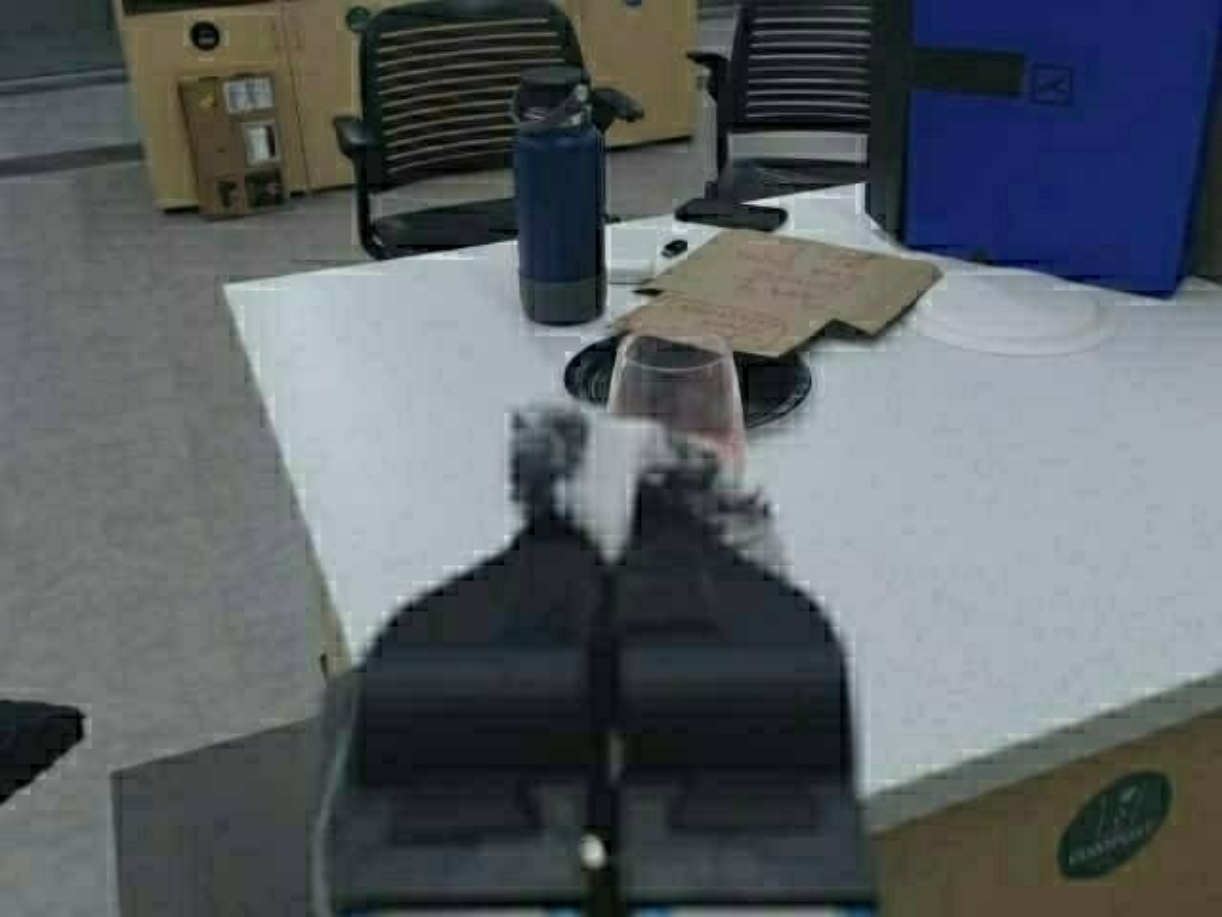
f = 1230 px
> Teleop here, how wide is the dark blue bottle at (558, 148) so I can set the jaws? Tell me briefly.
The span of the dark blue bottle at (558, 148) from edge to edge is 8.4 cm.
> Need the dark blue bottle at (558, 148)'s length. Tell me briefly.
Tip to tip, the dark blue bottle at (558, 148) measures about 24.4 cm.
> How far does the black plate at (774, 386) lie from the point of view of this shot? Tell me briefly.
From the viewpoint of this photo, the black plate at (774, 386) is 108.2 cm away.
